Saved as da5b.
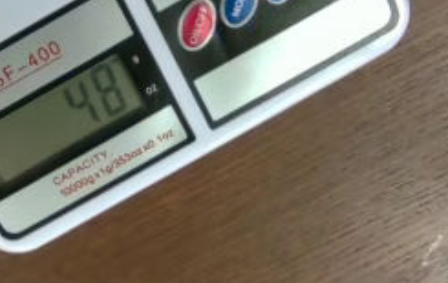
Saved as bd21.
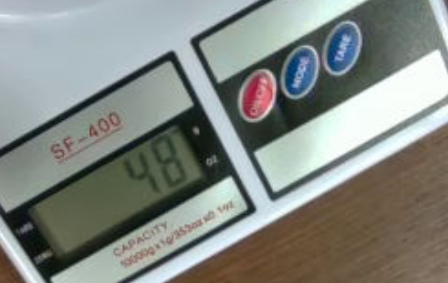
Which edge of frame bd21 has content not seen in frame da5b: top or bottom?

Top

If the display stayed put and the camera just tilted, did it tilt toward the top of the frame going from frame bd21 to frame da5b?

No

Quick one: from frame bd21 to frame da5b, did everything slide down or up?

Up

